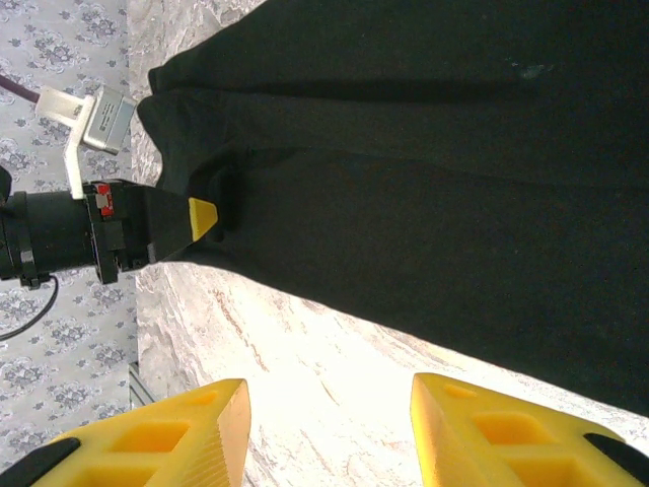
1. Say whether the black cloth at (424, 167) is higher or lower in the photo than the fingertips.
higher
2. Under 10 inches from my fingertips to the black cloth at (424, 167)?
yes
